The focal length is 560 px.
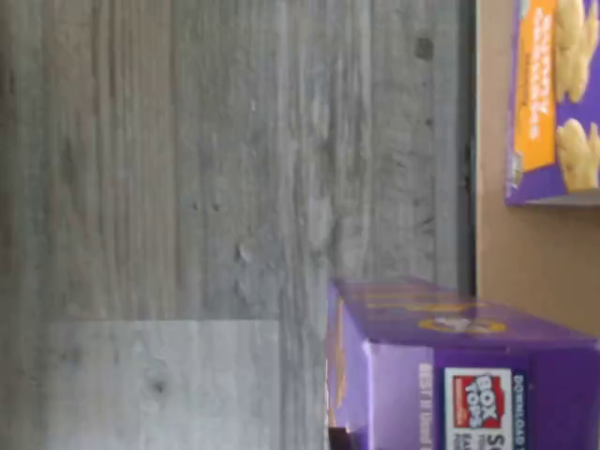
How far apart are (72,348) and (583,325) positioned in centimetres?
37.4

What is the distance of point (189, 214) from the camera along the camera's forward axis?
1.460 ft

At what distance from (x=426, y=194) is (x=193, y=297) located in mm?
199

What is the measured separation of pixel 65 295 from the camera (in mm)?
449

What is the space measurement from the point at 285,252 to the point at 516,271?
170 millimetres

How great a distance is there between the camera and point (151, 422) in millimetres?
447

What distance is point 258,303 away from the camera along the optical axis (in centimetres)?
44.3

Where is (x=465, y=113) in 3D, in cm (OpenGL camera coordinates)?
(12.2, 9.4, -43.8)

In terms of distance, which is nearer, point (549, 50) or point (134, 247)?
point (549, 50)

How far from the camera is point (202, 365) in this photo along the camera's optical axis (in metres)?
0.445

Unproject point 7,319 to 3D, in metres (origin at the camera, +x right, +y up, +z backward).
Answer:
(-0.238, -0.066, -0.450)

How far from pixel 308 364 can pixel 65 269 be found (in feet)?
0.676

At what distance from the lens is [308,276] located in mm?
442

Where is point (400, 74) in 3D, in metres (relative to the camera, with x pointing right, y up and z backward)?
(0.072, 0.124, -0.439)

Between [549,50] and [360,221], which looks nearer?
[549,50]

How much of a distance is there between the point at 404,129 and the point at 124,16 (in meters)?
0.237

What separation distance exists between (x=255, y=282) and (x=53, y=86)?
0.725 feet

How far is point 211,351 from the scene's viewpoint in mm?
445

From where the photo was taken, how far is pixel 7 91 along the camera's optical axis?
44.9cm

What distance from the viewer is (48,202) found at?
0.449 m

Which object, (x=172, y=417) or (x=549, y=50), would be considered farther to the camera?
(x=172, y=417)
